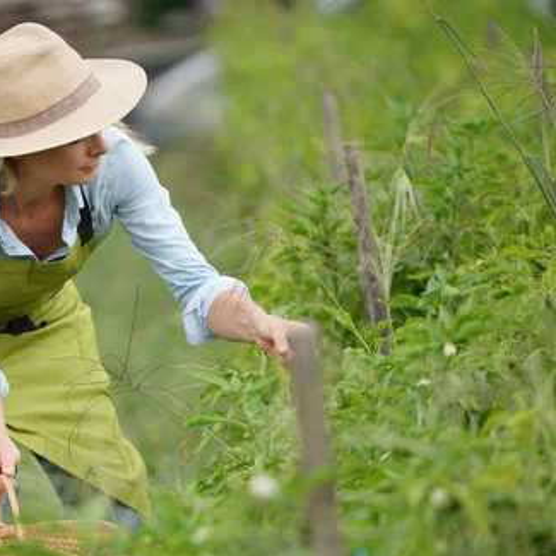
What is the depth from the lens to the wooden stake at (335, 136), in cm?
885.9
